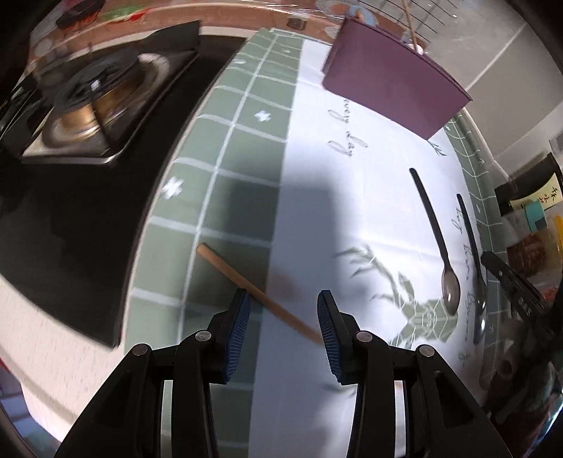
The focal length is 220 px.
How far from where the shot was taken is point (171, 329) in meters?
0.109

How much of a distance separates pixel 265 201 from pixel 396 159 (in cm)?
16.4

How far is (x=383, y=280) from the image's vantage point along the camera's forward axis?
0.155 metres

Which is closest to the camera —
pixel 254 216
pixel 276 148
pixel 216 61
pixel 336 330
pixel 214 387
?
pixel 336 330

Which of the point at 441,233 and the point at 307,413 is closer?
the point at 307,413

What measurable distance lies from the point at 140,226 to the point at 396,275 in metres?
0.196

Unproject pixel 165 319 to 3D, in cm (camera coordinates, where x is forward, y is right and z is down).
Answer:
(11.0, -7.0, 4.8)

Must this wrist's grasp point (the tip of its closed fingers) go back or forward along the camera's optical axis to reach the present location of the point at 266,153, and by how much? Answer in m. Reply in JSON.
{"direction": "forward", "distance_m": 0.033}

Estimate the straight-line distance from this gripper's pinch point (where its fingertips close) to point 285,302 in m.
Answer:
0.007

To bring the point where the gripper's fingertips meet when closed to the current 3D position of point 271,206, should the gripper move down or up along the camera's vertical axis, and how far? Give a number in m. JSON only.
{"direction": "up", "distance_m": 0.057}

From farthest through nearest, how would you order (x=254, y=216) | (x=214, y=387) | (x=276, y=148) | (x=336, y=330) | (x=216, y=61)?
(x=216, y=61) > (x=276, y=148) > (x=254, y=216) > (x=214, y=387) > (x=336, y=330)

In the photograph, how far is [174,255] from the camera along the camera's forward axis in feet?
0.401

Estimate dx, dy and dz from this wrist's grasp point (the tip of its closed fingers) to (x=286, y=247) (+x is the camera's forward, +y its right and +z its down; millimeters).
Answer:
(14, 3, -29)

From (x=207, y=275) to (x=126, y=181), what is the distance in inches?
3.73

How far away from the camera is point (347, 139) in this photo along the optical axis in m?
0.196

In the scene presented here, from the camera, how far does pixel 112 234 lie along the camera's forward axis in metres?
0.113

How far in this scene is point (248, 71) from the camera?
0.193 metres

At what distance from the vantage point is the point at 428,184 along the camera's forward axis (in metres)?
0.212

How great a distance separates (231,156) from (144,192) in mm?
70

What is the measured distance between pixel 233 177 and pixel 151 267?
0.084 m

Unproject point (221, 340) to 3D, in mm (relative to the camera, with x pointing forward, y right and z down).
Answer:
(74, -24, 39)

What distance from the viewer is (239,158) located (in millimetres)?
155

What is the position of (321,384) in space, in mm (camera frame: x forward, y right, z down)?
(121, 26, 99)

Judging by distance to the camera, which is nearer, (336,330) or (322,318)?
(336,330)

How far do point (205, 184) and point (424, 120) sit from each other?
0.285 meters

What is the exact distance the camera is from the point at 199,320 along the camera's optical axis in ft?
0.380
